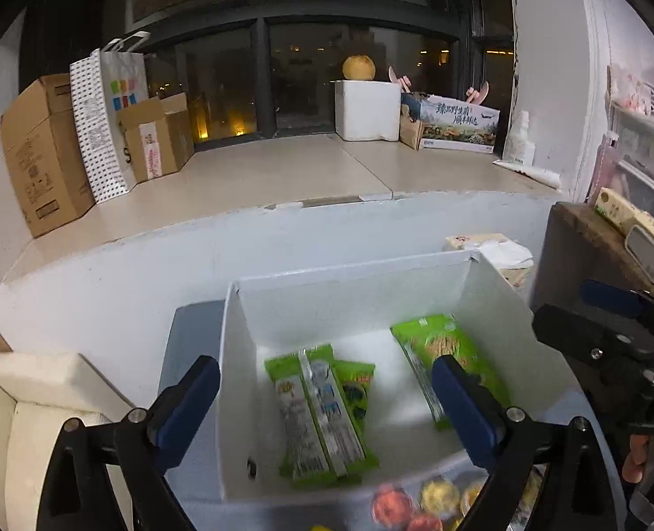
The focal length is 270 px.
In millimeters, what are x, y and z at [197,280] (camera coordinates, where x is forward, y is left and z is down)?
(408, 211, 22)

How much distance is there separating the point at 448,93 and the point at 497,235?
29.57 inches

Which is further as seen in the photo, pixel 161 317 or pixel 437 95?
pixel 437 95

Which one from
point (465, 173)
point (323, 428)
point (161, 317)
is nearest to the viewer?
point (323, 428)

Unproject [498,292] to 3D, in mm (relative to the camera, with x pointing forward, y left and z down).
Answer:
(262, -194, 28)

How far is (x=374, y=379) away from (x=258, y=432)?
0.14 m

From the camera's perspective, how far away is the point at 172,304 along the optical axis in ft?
1.39

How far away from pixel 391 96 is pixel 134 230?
2.248 feet

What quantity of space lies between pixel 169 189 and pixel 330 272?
1.424 ft

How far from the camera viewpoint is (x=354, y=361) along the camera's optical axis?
31.1cm

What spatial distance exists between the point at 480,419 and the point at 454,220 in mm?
449

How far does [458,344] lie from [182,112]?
0.83 meters

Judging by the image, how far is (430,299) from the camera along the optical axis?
328 millimetres

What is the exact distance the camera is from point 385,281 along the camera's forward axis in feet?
0.97

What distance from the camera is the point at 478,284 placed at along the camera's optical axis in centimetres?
29.9

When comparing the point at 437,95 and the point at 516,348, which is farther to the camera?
the point at 437,95

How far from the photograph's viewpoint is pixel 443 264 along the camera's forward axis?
0.30 metres

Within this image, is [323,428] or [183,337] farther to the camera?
[183,337]

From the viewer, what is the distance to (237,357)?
0.23 m

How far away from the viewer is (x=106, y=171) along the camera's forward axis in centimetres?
46.7

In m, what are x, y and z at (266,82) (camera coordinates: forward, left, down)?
(0.680, 0.182, -0.562)

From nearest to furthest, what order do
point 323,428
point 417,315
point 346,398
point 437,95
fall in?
1. point 323,428
2. point 346,398
3. point 417,315
4. point 437,95

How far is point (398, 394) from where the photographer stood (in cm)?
27.3
